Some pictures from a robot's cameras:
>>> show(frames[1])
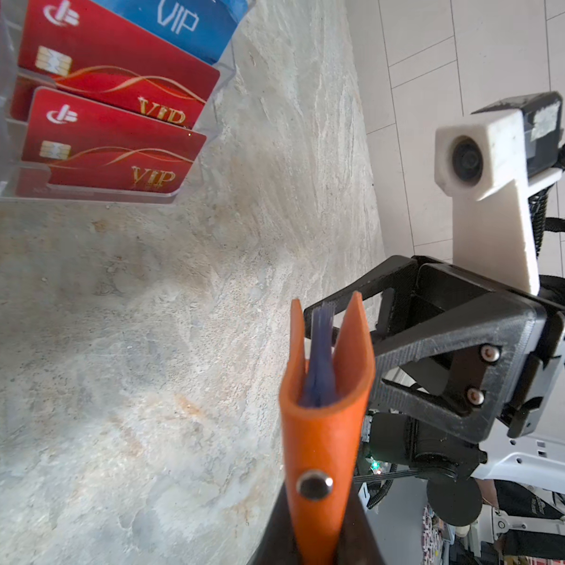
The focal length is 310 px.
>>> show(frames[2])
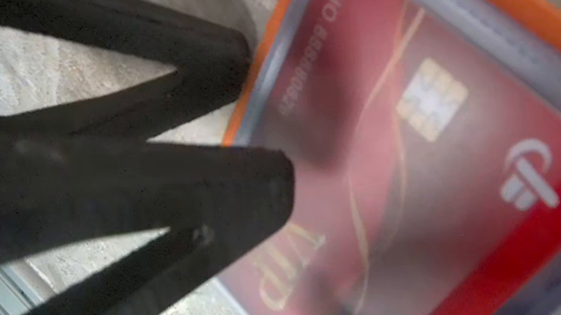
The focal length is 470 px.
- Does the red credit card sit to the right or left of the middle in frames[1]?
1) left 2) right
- 1
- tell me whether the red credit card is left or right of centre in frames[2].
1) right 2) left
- 1
